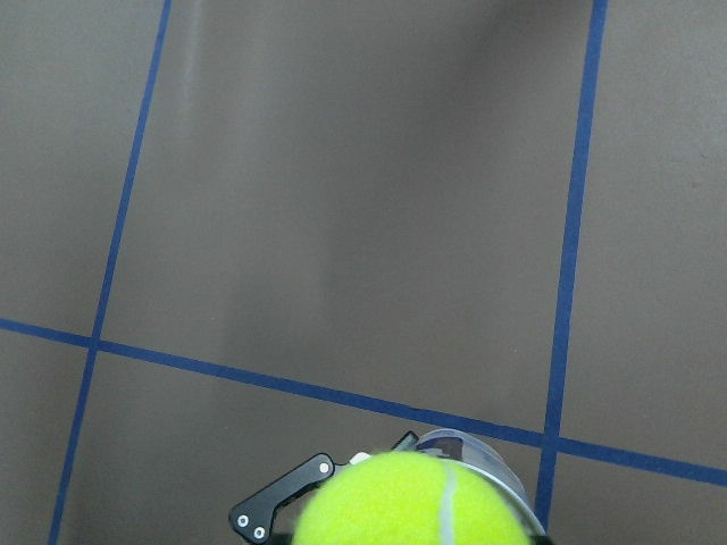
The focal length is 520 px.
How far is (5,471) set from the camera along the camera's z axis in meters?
0.499

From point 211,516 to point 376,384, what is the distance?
177mm

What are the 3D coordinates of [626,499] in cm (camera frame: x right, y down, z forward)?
(17.2, 14.9, 34.1)

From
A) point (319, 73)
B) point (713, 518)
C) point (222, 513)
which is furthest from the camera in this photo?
point (319, 73)

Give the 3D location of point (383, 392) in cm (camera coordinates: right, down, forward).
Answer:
(1.5, 9.3, 40.0)

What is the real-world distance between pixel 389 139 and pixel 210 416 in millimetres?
275

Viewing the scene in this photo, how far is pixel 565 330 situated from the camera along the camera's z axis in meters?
0.367

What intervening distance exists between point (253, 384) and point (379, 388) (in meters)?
0.108

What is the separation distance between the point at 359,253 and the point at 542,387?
0.169 meters

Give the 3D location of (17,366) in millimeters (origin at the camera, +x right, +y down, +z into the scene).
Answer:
(-339, 94, 512)

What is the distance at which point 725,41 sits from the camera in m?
0.362

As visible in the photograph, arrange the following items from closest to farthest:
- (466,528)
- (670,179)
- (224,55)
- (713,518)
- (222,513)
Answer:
1. (466,528)
2. (713,518)
3. (670,179)
4. (222,513)
5. (224,55)

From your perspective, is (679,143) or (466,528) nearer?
(466,528)

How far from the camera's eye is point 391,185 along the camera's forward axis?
0.422 meters

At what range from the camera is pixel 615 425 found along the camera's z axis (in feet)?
1.146

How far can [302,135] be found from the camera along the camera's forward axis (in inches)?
17.83

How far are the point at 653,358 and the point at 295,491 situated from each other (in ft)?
0.813

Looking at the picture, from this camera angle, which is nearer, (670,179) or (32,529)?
(670,179)

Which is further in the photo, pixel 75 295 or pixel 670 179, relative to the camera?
pixel 75 295

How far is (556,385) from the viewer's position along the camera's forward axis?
36.4 cm

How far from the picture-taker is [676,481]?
334 mm

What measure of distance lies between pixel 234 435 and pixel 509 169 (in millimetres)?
305

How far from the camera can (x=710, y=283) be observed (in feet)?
1.129
